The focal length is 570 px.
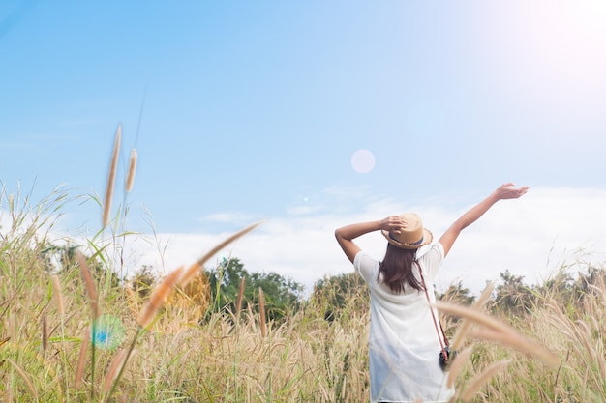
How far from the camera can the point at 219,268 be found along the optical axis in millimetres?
3771

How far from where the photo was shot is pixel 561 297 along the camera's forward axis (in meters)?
6.43

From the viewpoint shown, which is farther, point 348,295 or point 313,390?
point 348,295

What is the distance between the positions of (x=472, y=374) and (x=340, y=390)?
4.44ft

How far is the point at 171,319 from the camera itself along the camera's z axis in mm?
5137

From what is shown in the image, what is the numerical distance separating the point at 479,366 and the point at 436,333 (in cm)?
146

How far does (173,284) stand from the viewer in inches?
53.0

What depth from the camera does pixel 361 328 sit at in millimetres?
5762

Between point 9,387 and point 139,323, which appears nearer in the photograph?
point 139,323

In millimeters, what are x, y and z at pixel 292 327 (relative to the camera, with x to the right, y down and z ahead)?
(-91, 1127, 5133)

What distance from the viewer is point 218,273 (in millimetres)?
3738

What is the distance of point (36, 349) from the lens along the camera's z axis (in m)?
3.33

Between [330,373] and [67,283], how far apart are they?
2.10 metres

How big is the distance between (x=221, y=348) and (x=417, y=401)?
2.84 metres

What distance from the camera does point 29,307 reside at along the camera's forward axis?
3.68 metres

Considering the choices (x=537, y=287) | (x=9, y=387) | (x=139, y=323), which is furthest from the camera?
(x=537, y=287)

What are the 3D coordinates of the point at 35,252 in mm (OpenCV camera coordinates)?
(-1870, 359, 4004)

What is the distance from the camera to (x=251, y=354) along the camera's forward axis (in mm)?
3896

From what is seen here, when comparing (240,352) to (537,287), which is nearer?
(240,352)

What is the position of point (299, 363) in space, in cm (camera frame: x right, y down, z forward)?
(-3, 128, 451)

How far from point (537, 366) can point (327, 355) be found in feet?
5.23

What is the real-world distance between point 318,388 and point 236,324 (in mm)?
754

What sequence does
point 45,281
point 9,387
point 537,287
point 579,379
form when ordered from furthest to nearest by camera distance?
1. point 537,287
2. point 45,281
3. point 579,379
4. point 9,387
